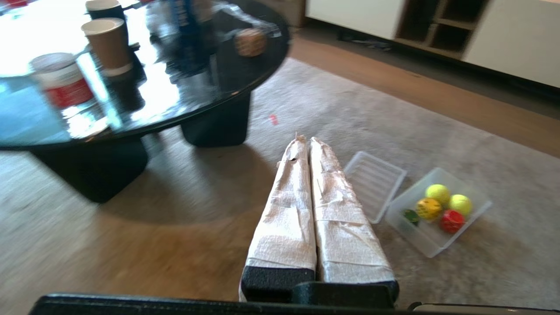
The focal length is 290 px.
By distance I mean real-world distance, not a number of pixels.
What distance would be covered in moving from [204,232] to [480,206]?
83.6cm

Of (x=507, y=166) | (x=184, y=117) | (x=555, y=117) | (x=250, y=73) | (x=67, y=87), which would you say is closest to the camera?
(x=67, y=87)

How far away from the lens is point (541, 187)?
988 mm

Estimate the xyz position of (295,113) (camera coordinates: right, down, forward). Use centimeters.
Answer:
(7.1, -22.3, 127.6)

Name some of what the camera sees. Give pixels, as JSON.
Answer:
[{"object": "clear box", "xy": [426, 243]}]

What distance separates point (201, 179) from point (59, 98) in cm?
60.1

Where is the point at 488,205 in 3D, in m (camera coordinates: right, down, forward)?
(0.619, 0.126, 0.830)

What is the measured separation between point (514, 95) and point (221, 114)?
1478 mm

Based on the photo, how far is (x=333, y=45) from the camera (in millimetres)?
1821

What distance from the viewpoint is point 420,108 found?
4.329 ft

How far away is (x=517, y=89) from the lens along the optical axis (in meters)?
1.47

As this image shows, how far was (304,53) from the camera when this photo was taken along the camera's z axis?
172.8 cm

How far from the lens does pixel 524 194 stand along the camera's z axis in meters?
0.96

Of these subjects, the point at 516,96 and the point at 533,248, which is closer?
the point at 533,248

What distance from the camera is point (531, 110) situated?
1.33m

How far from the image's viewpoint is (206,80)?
2.006ft

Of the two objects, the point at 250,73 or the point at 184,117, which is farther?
the point at 250,73

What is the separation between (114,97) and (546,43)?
165.3 centimetres
